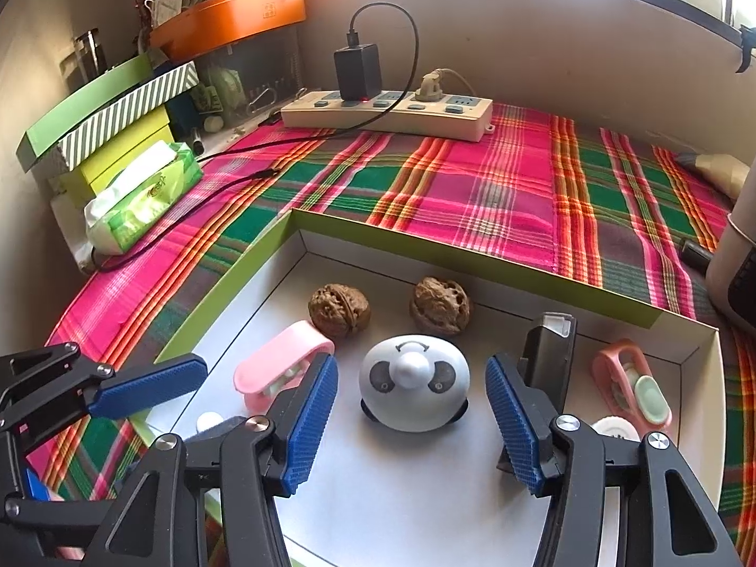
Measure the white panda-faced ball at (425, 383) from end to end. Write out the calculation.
Physical size ≈ 4.5 cm
Endpoints: (359, 383), (469, 383)
Size in the image = 469 - 359 = 110 px
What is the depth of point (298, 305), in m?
0.17
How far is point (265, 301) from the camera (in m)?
0.18
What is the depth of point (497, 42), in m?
0.35
